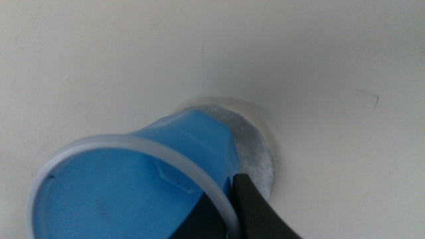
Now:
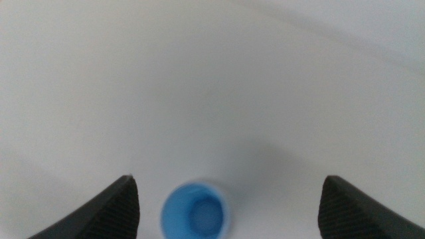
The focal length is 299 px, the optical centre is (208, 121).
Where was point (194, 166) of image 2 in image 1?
[177, 77]
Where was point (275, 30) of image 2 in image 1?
out of view
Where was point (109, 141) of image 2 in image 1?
[18, 58]
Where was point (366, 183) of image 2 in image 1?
out of view
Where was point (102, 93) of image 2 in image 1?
out of view
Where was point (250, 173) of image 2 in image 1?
[285, 72]
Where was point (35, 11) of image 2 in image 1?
out of view
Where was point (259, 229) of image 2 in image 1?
[315, 172]
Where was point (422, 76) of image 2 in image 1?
out of view
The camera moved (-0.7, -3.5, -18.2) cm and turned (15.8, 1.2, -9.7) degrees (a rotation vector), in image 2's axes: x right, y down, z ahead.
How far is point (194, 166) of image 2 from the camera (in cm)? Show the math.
In image 1: (177, 77)
Lens distortion: small
Corrected for the turn = (177, 77) rotated by (-15.8, -1.2, 9.7) degrees = (172, 154)
Disparity in x = 172 - 194 = -22 px
Pixels from centre = 172 - 208 = -36 px
Depth = (focal length * move right - pixels from centre * move ahead) / disparity = (299 * (-0.7) - (-36) * (-18.2)) / (-22) = (-209.3 - 655.2) / (-22) = -864.5 / (-22) = 39.3 cm
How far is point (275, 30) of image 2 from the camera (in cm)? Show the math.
In image 1: out of view, so can't triangulate
Depth by eye ~ 42.3 cm
